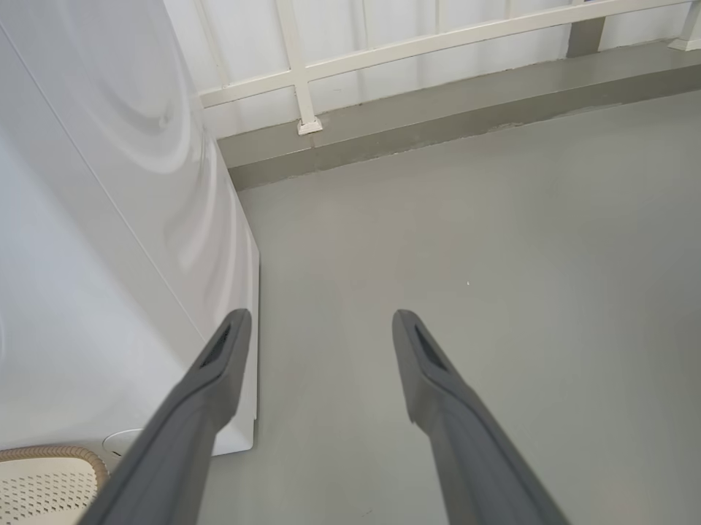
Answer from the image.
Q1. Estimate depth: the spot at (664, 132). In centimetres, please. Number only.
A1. 86.3

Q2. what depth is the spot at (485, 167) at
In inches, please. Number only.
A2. 34.6

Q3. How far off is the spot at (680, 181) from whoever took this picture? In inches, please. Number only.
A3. 28.4

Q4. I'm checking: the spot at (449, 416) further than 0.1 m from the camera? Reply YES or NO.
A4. NO

